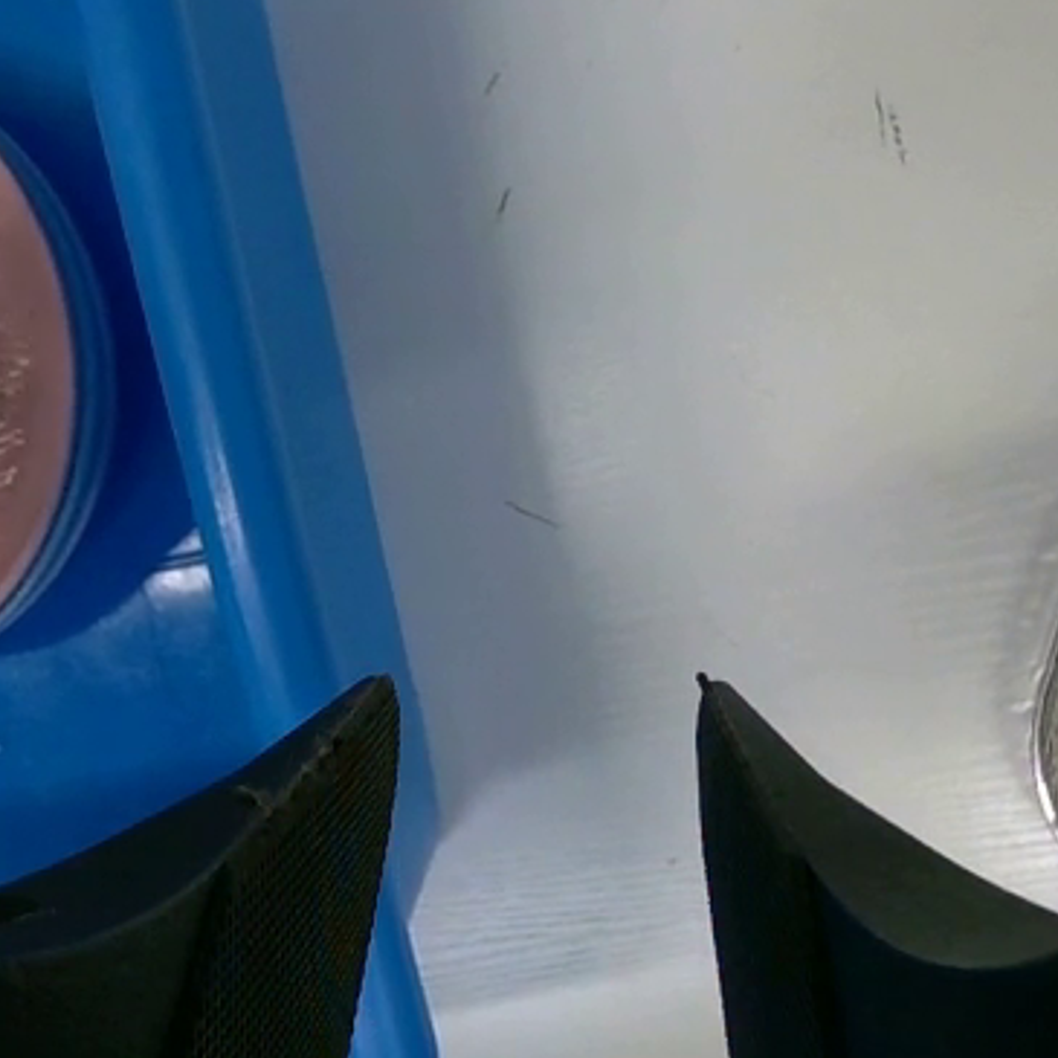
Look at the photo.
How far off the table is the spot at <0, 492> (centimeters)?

Its height is 4 cm.

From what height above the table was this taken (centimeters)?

It's 36 cm up.

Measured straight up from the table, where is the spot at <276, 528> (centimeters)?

It's 14 cm up.

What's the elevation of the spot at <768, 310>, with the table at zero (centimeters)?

Its height is 0 cm.

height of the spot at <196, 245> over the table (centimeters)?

It's 14 cm up.

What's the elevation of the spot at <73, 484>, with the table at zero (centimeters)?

It's 4 cm up.

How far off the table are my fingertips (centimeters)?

The drop is 21 cm.

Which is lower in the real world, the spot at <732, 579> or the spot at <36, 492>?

The spot at <732, 579> is lower.

